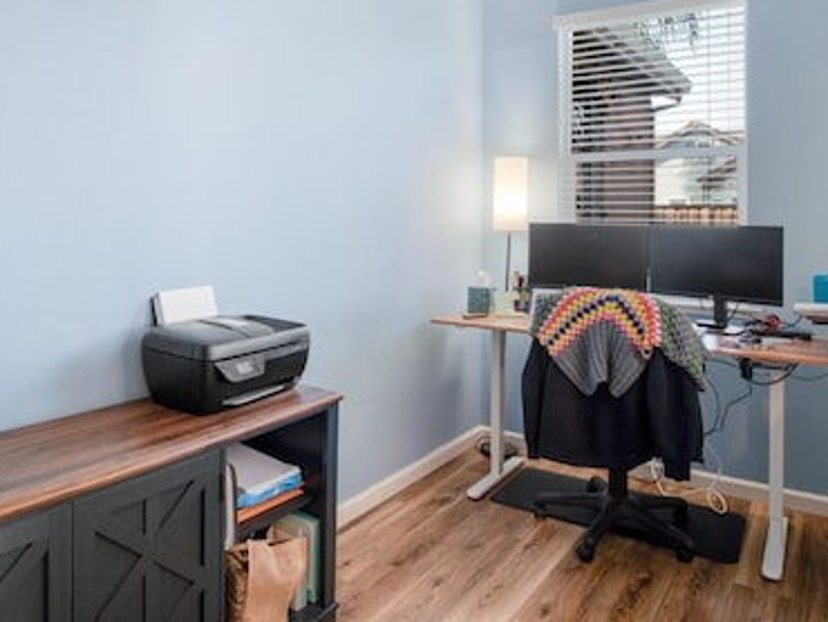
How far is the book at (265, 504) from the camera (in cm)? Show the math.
Endpoints: (235, 516), (305, 492)
Real size ≈ 20.8 cm
Size in pixels = √((305 − 235)² + (516 − 492)²) = 74 px
Focal length ≈ 710 px
Distance from the camera = focal length × real size ÷ size in pixels = 710 × 20.8 ÷ 74 = 199.6 cm
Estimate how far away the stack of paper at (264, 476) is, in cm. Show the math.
Endpoints: (234, 477), (302, 477)
Real size ≈ 19.9 cm
Size in pixels = 302 − 234 = 68 px
Distance from the camera = focal length × real size ÷ size in pixels = 710 × 19.9 ÷ 68 = 207.8 cm
